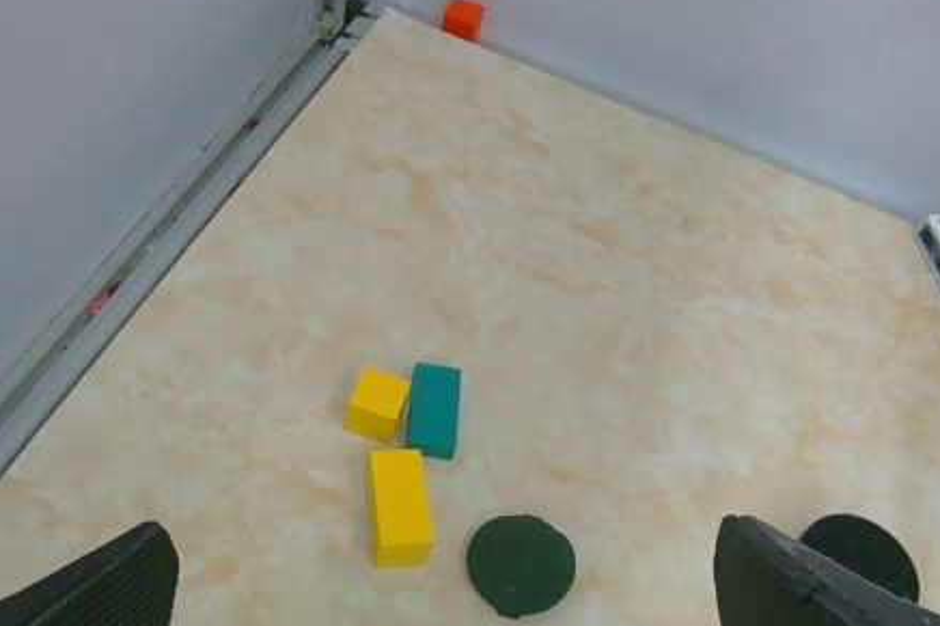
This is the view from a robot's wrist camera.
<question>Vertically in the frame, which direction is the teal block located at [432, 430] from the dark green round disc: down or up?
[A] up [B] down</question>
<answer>A</answer>
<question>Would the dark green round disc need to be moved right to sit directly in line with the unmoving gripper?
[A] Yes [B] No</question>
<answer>B</answer>
